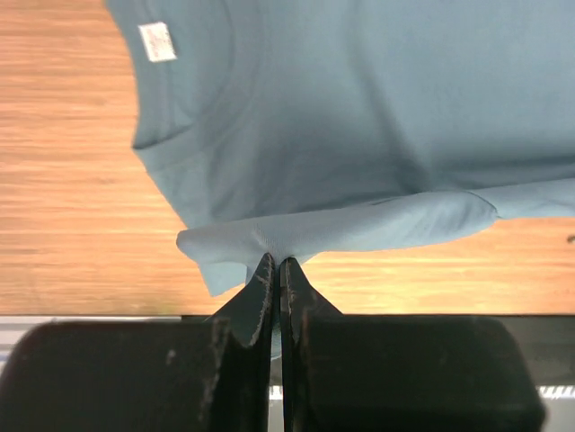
Tell me the distance from the viewpoint to the blue-teal t-shirt at column 359, row 108. [centimeters] Just the number. 29.2
Range to the white neck label at column 157, row 40, in centimeters? Just the number. 27.0
Tell me the distance between the camera and pixel column 201, row 175. [centimeters] Just the number. 31.5
Give me the range from the camera to pixel column 120, row 22. [centimeters] Just the number. 26.4
which one closer to camera, pixel column 253, row 281 or pixel column 454, row 284? pixel column 253, row 281
